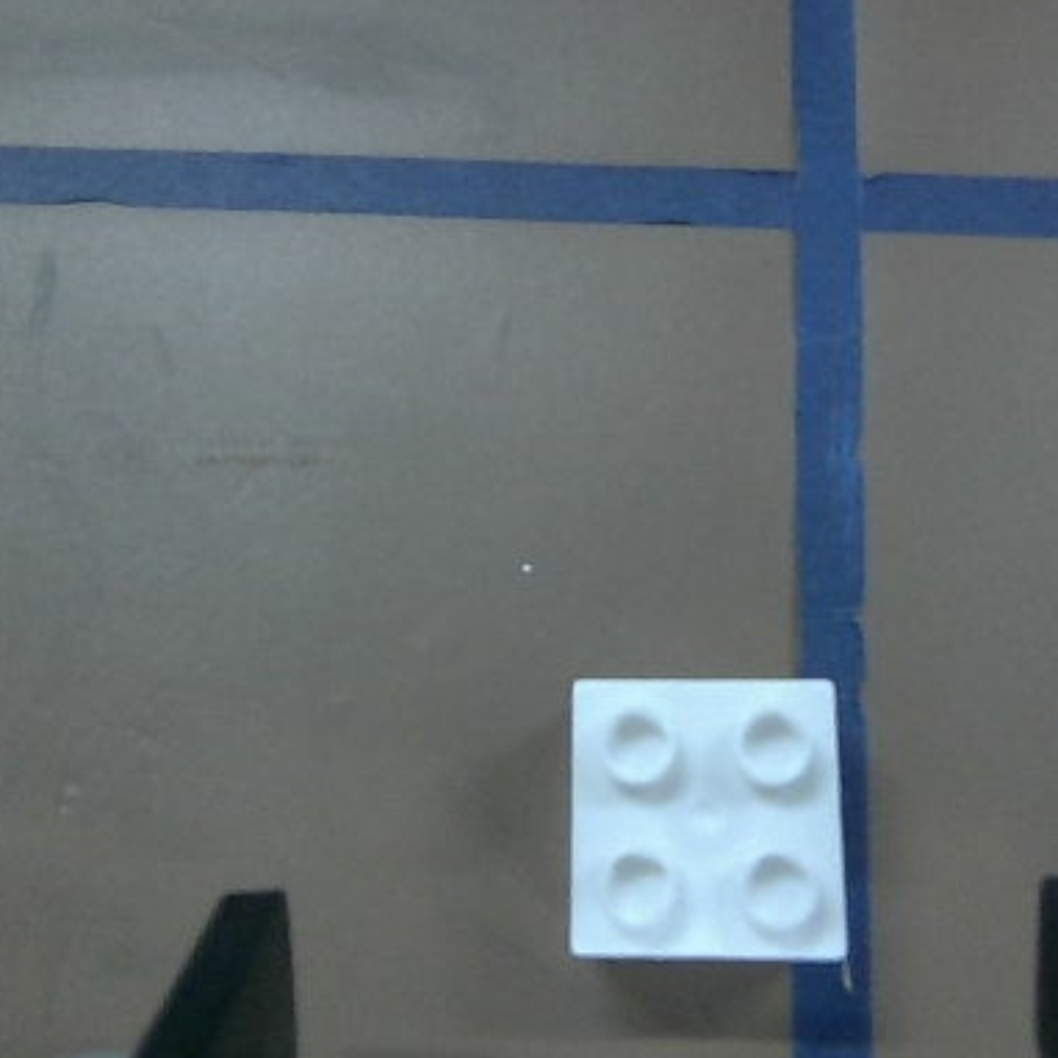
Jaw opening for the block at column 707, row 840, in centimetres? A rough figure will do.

3

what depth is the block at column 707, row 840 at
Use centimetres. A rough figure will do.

15

